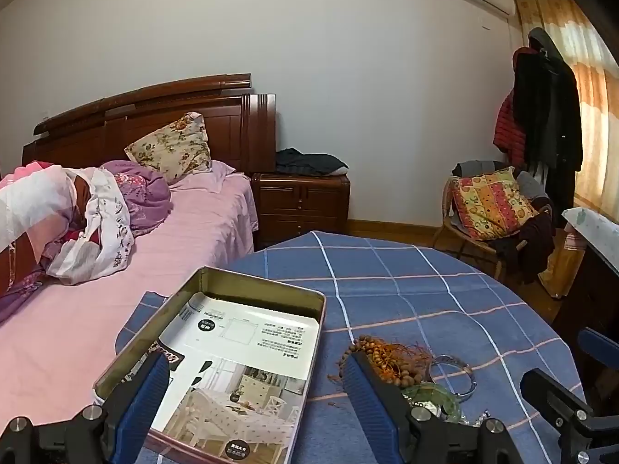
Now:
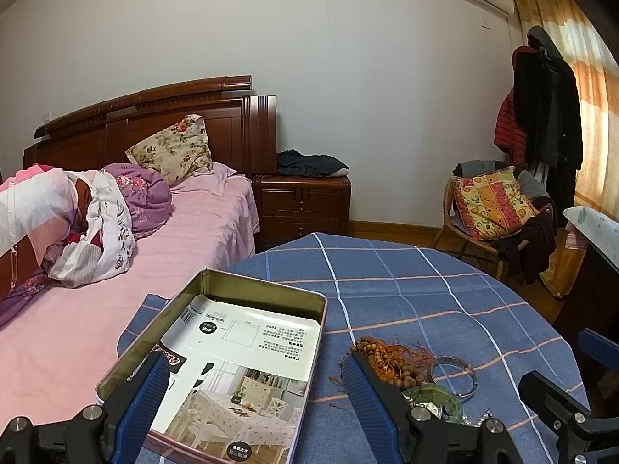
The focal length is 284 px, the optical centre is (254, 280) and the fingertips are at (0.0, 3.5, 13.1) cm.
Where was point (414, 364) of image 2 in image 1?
[413, 363]
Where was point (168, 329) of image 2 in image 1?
[166, 327]
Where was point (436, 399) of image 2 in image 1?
[435, 399]
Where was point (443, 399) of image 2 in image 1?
[441, 399]
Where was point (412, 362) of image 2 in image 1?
[410, 361]
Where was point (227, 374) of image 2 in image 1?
[225, 372]
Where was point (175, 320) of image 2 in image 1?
[173, 318]
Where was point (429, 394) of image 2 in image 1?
[427, 393]
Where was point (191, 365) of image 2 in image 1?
[189, 363]
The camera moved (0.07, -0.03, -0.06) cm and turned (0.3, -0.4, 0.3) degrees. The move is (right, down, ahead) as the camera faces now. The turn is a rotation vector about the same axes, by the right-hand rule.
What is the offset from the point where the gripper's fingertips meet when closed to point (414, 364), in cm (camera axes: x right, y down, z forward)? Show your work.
Same point in image 1: (413, 363)
Lens distortion: too large to triangulate
Depth: about 24.5 cm
Right of the camera: about 16.2 cm
Down from the camera: about 8.5 cm
From the fingertips = (right, down, depth) - fingertips = (16.2, 8.5, 24.5) - (0.0, 3.5, 13.1) = (16.2, 5.0, 11.4) cm
Between the fingers? no
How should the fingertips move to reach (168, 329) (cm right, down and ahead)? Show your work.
Same point in image 1: (166, 327)
Lens distortion: small
Without the rotation = (166, 327) rotated by (-0.3, 0.4, -0.3) degrees = (168, 329)
Parallax in x = 168 - 168 = 0 px, too small to triangulate
Depth: about 28.2 cm
Right of the camera: about -8.9 cm
Down from the camera: about 5.1 cm
From the fingertips = (right, down, depth) - fingertips = (-8.9, 5.1, 28.2) - (0.0, 3.5, 13.1) = (-8.9, 1.6, 15.1) cm
Between the fingers? no
